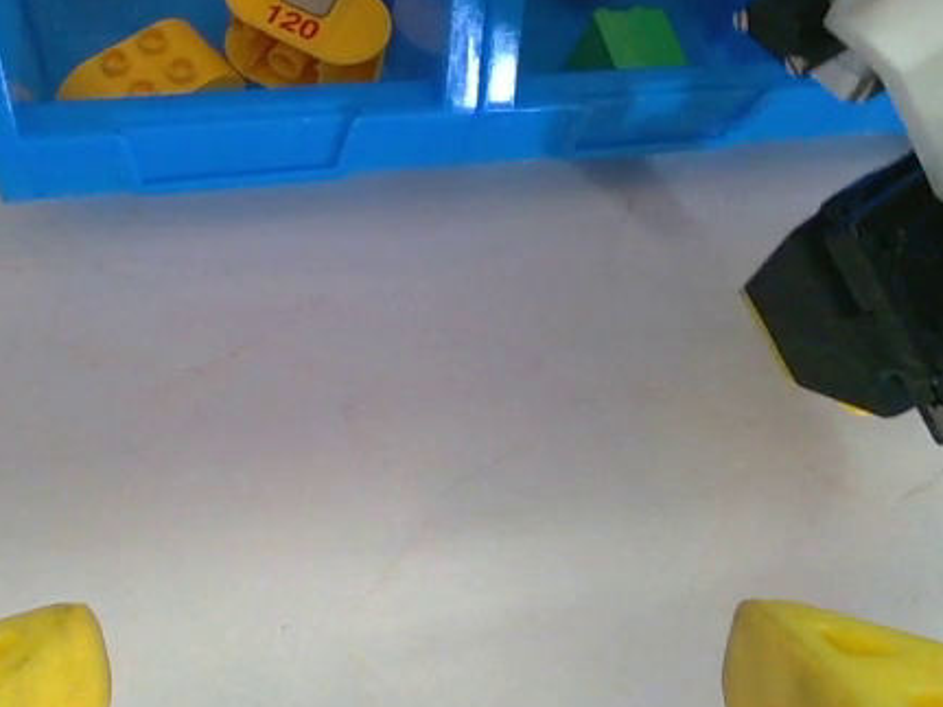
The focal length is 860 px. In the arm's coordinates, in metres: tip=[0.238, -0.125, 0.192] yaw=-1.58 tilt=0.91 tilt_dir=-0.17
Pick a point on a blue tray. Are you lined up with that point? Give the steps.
Blue tray: at (475, 88)
Where the gripper would land if it went straight down: (292, 704)
Offset right in the picture: about 0.042 m
Offset up in the picture: about 0.176 m
Picture right, in the arm's axes = (cos(yaw), sin(yaw)) = (cos(-1.58), sin(-1.58)) = (-0.009, -1.000)
Picture up, in the arm's axes = (-sin(yaw), cos(yaw)) = (1.000, -0.009)
Move = offset right * picture right + offset up * picture up = 0.042 * (-0.009, -1.000) + 0.176 * (1.000, -0.009) = (0.176, -0.044) m
New position = tip + move = (0.238, -0.125) + (0.176, -0.044) = (0.414, -0.169) m
Length of the move = sqrt(0.176^2 + (-0.044)^2) = 0.181 m
Lined up (within 0.02 m)? 0.181 >= 0.02, so no
